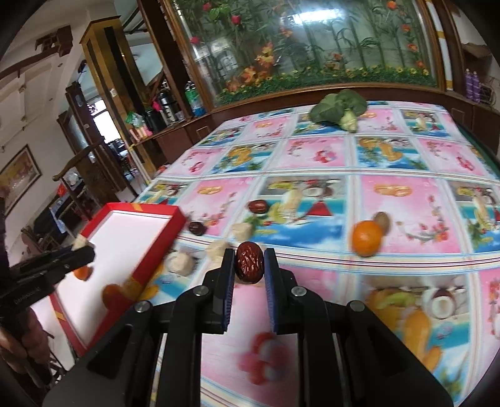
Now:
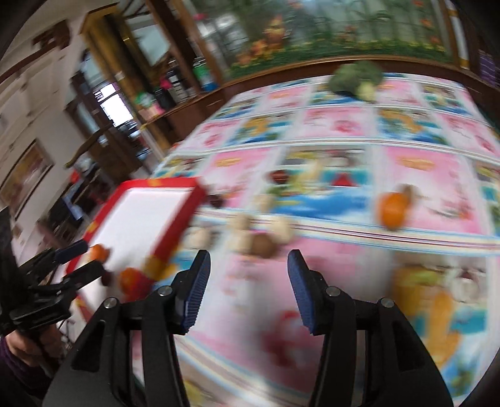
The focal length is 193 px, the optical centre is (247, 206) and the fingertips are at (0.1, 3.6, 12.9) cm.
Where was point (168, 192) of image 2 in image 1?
[150, 217]
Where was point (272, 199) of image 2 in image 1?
[252, 228]
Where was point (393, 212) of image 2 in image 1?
[368, 239]
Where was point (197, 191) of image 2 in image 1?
[179, 217]
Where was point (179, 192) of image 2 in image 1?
[162, 218]
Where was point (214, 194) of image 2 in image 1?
[195, 221]
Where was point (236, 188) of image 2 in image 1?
[217, 216]
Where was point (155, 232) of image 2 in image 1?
[136, 255]
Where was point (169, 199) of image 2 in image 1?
[151, 224]
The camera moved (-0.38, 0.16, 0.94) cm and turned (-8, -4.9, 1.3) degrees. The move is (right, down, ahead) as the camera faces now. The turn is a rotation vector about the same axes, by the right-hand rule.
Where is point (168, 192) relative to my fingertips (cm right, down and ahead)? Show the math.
Match in image 1: (150, 217)
Lens distortion: small
Corrected for the turn = (150, 217) rotated by (8, 4.9, -1.3) degrees = (170, 192)
Shift in x = 170 − 168 = 2 px, too small to triangulate
Depth by eye ≈ 30.5 cm
Right of the camera ≈ -13.4 cm
Down from the camera ≈ -2.4 cm
From the fingertips = (right, down, depth) − fingertips = (-13.4, -2.4, 30.5) − (0.1, 3.6, 12.9) = (-13.5, -6.0, 17.6) cm
Between the fingers? no
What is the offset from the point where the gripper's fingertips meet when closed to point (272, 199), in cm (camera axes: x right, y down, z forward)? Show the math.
Match in image 1: (252, 228)
Lens distortion: small
Corrected for the turn = (252, 228) rotated by (8, 4.9, -1.3) degrees = (269, 201)
Shift in x = 269 − 272 = -3 px, too small to triangulate
Depth by eye ≈ 19.7 cm
Right of the camera = (x − centre x) × depth / focal length = (272 − 247) × 19.7 / 193 = 2.6 cm
Down from the camera = (y − centre y) × depth / focal length = (199 − 206) × 19.7 / 193 = -0.7 cm
From the fingertips = (right, down, depth) − fingertips = (2.6, -0.7, 19.7) − (0.1, 3.6, 12.9) = (2.5, -4.3, 6.8) cm
Between the fingers? no
